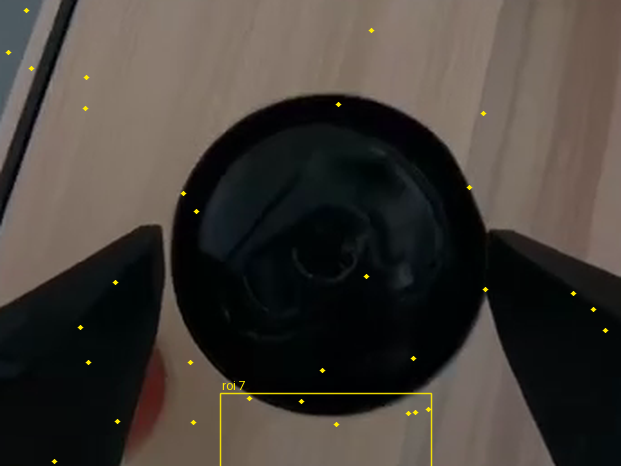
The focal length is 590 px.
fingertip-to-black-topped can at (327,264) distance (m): 0.010
